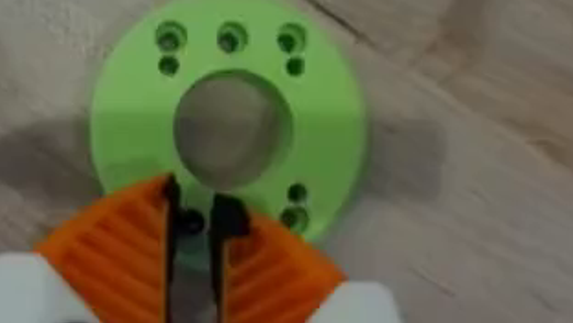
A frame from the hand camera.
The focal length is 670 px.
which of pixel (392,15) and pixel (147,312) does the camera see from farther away Between pixel (392,15) and pixel (147,312), the object deeper in the scene is pixel (392,15).
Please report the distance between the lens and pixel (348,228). Pixel (348,228) appears at a camera distance of 0.238 m.
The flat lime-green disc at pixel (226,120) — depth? The camera sees the flat lime-green disc at pixel (226,120) at a depth of 0.224 m.
